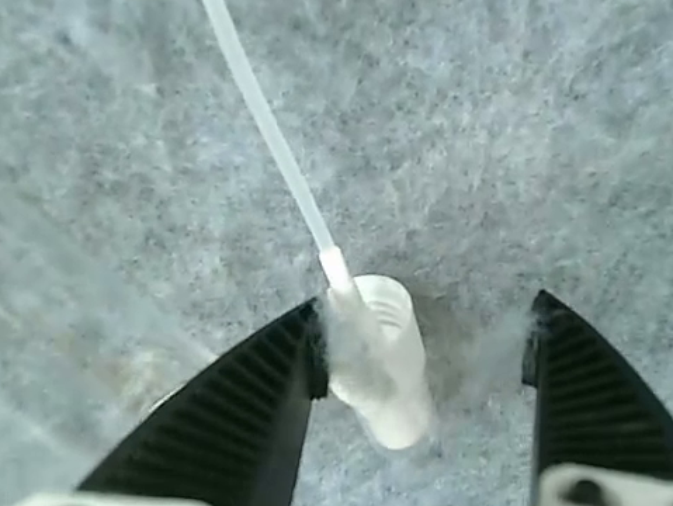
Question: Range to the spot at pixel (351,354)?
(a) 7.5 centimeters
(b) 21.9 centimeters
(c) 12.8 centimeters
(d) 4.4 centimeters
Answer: c

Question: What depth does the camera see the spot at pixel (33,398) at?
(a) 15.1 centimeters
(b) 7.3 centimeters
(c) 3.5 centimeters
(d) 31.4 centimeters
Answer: a

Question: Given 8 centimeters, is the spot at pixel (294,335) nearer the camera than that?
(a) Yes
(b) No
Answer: b

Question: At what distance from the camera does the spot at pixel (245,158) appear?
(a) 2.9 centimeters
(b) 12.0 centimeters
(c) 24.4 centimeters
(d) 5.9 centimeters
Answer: b

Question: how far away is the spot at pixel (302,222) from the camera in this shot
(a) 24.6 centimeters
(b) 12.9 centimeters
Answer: b

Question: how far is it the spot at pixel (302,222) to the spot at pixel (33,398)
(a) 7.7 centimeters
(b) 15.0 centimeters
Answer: a

